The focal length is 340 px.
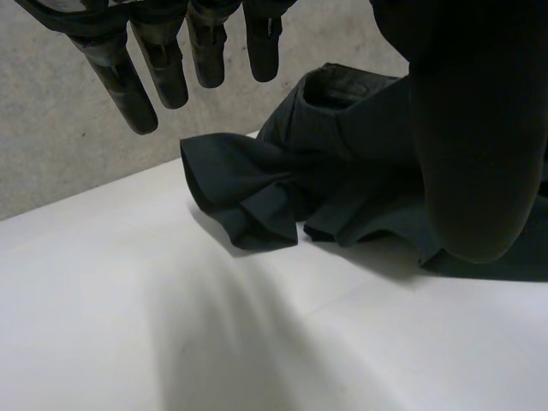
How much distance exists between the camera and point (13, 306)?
33.4cm

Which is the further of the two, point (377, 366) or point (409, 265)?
point (409, 265)

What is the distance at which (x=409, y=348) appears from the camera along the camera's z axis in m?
0.197

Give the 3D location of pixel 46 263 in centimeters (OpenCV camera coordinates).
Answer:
(-27.5, 6.6, 40.2)

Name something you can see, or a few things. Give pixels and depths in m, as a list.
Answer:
- cloth [342, 163]: 0.314 m

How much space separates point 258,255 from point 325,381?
0.142 meters

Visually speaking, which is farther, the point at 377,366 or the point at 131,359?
the point at 131,359

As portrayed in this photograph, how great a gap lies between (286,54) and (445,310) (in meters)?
0.652

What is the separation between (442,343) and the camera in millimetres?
195

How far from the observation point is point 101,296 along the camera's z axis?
12.29 inches

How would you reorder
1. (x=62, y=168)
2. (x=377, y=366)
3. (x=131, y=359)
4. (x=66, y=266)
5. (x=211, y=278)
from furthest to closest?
1. (x=62, y=168)
2. (x=66, y=266)
3. (x=211, y=278)
4. (x=131, y=359)
5. (x=377, y=366)

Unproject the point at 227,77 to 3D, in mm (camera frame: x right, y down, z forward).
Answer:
(-98, -269, 689)

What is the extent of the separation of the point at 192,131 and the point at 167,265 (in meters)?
0.427

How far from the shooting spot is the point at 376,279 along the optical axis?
0.253 meters

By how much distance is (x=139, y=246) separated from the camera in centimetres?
38.5

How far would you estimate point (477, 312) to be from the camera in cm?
20.9

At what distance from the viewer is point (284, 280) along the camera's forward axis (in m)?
0.275

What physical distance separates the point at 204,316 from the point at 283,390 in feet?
0.305
